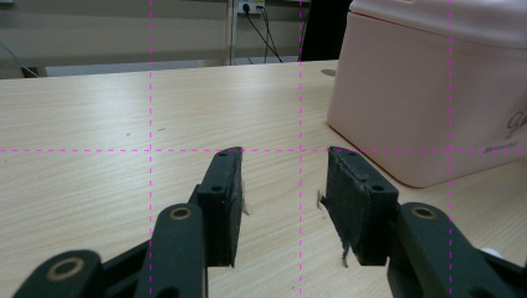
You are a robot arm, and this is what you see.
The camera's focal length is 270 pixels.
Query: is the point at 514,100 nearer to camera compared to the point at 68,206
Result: no
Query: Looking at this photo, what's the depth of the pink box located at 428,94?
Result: 21.5 cm
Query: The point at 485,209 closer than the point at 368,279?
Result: no
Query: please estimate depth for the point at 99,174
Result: 22.1 cm
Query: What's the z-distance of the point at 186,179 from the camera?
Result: 22.8 cm
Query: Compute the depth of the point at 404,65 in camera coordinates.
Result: 22.8 cm
